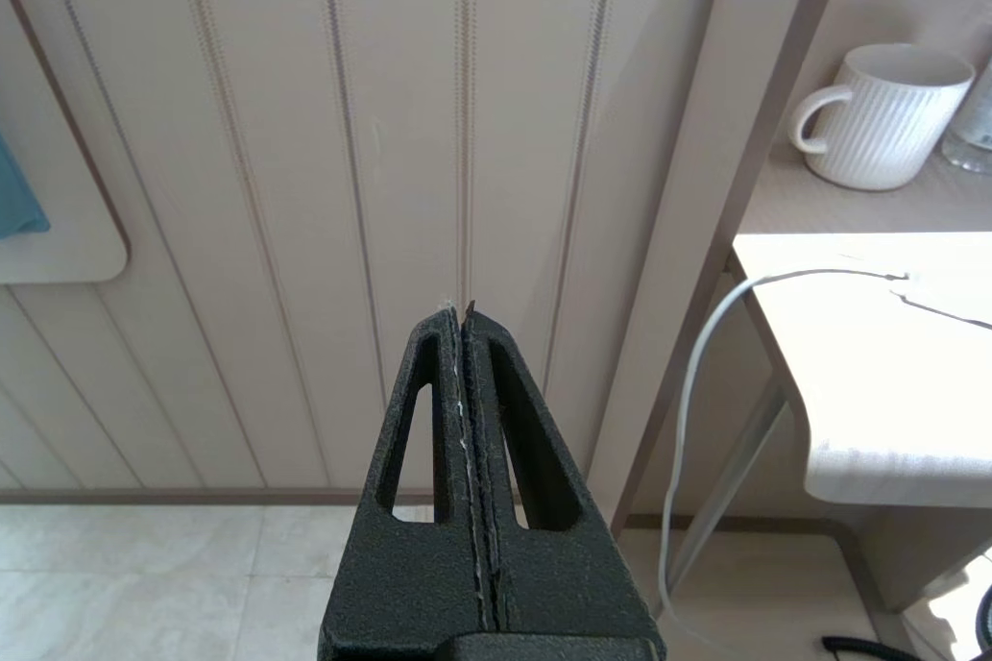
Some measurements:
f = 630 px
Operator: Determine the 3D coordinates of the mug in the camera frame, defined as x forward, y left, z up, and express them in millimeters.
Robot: 480, -376, 202
